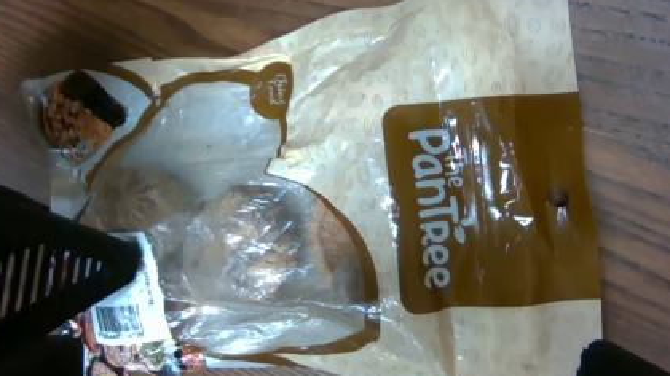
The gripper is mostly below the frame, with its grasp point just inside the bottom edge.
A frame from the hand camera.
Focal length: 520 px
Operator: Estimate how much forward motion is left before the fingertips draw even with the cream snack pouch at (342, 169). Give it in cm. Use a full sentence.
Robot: In the pointing direction, the distance still to close between the jaws and the cream snack pouch at (342, 169) is 10.6 cm.
